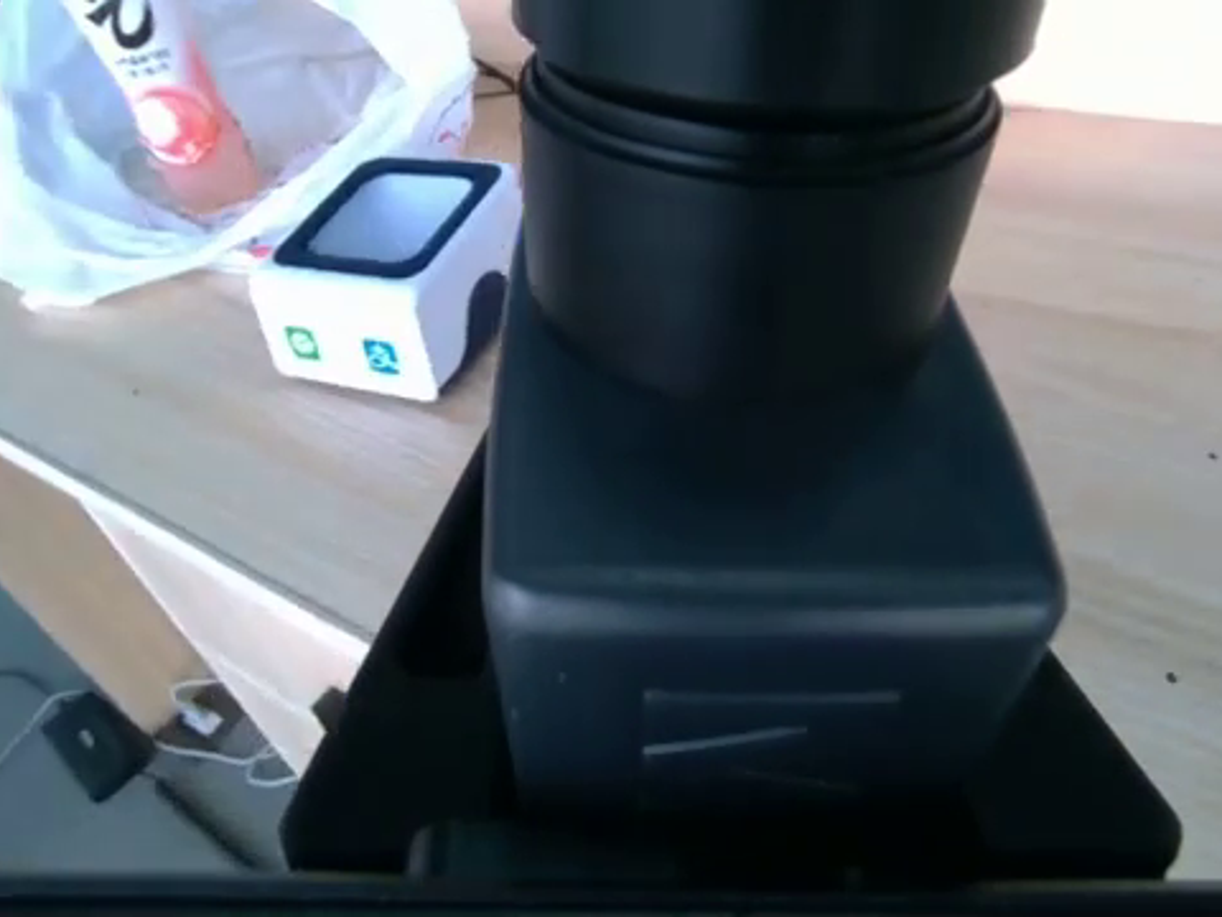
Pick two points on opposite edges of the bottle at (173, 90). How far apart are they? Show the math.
Physical size ≈ 5.6 cm
Endpoints: (133, 113), (207, 72)
Apparent size = √((207 - 133)² + (113 - 72)²) = 85 px
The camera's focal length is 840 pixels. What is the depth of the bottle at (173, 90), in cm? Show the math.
Depth = focal length × physical size / apparent size = 840 × 5.6 / 85 = 55.3 cm
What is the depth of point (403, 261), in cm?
37.4
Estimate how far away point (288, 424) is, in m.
0.405
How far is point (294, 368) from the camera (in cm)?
41.2
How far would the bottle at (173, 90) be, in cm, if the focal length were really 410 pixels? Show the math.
Depth = focal length × physical size / apparent size = 410 × 5.6 / 85 = 27.0 cm
